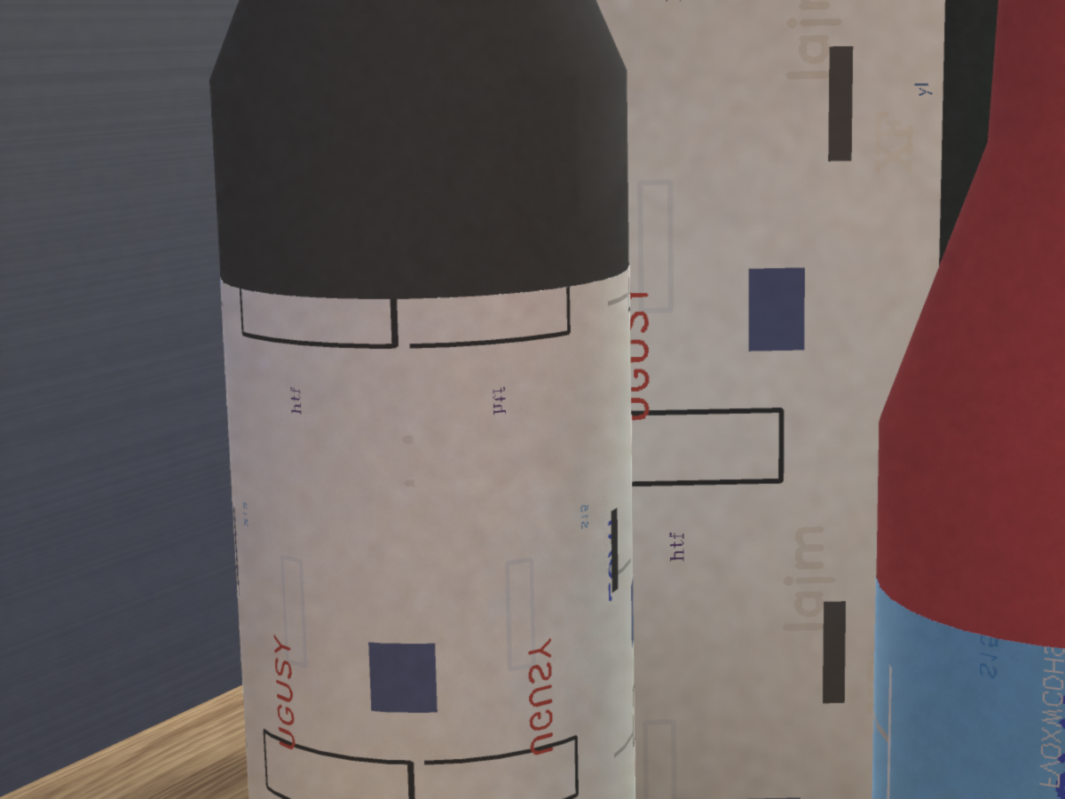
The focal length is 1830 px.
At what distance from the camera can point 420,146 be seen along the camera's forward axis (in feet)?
0.989

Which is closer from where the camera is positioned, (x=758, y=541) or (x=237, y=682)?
(x=758, y=541)

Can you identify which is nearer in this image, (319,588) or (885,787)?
(885,787)

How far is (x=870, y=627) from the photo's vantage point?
0.444m

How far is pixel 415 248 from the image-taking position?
305mm

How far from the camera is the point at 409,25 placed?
30.1cm

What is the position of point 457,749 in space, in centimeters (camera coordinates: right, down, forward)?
(-1.3, 6.2, 32.2)

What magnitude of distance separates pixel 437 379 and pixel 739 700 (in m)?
0.172

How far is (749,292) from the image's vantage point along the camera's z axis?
0.428 meters

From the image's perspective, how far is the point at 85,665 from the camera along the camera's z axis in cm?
80.5

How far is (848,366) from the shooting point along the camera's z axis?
1.414 ft

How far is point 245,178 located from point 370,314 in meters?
0.034

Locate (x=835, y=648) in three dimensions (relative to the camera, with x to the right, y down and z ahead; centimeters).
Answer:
(7.3, 6.0, 44.5)

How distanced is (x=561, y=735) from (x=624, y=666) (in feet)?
0.071

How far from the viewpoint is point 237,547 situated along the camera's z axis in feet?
1.120

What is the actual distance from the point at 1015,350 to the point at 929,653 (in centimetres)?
4.3

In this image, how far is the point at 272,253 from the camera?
31.4cm

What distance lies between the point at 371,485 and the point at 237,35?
0.267 ft

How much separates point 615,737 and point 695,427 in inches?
4.31

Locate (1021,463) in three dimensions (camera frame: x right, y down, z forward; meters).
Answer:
(0.062, 0.008, 0.232)

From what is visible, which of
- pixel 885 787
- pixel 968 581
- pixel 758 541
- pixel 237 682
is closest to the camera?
pixel 968 581

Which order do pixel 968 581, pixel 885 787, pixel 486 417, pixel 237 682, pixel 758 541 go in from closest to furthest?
pixel 968 581 → pixel 885 787 → pixel 486 417 → pixel 758 541 → pixel 237 682
